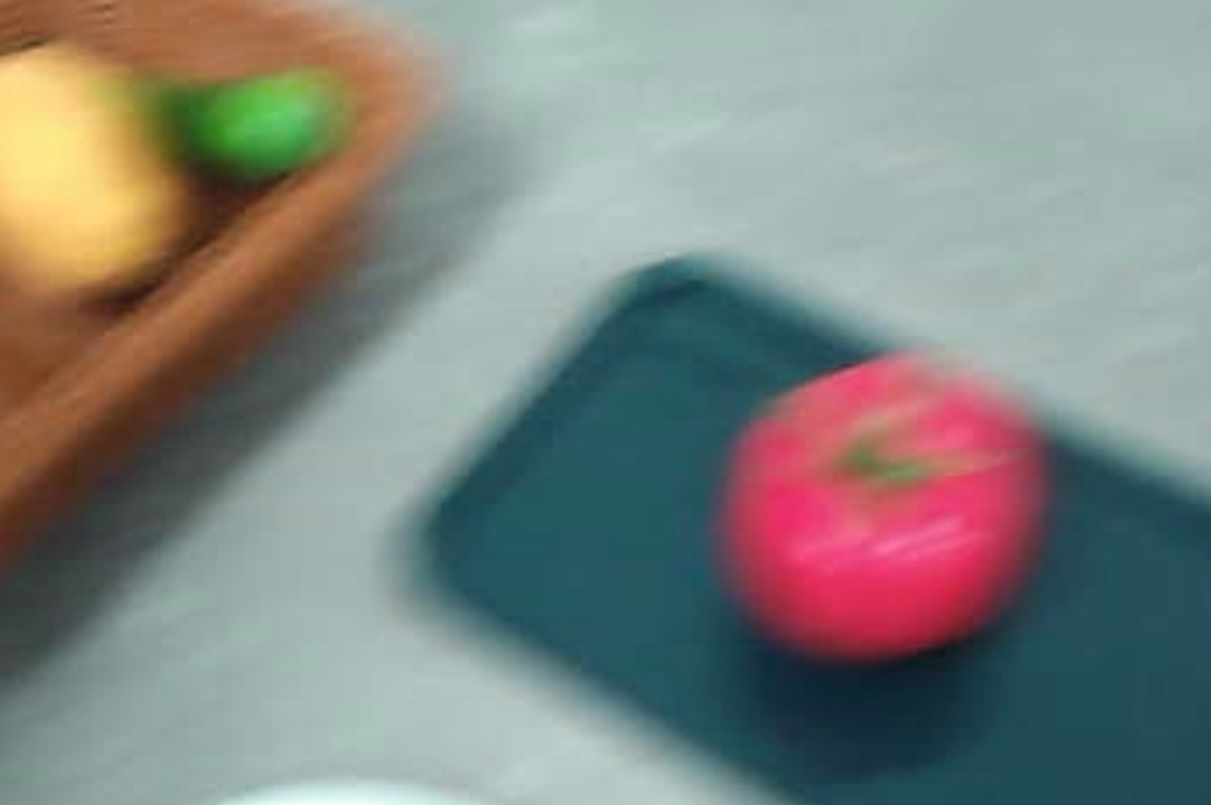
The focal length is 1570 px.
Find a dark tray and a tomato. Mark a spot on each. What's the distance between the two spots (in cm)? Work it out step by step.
Dark tray: pixel (1149, 754), depth ~ 43.2 cm
Tomato: pixel (887, 505), depth ~ 40.6 cm
Offset in the image plane ~ 10.1 cm
Depth offset = 43.2 - 40.6 = 2.6 cm
Straight-line distance = sqrt(offset in the image plane**2 + depth offset**2) = sqrt(10.1**2 + 2.6**2) = 10.4 cm
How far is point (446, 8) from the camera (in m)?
0.625
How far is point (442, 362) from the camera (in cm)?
52.9
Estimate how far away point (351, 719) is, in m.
0.460
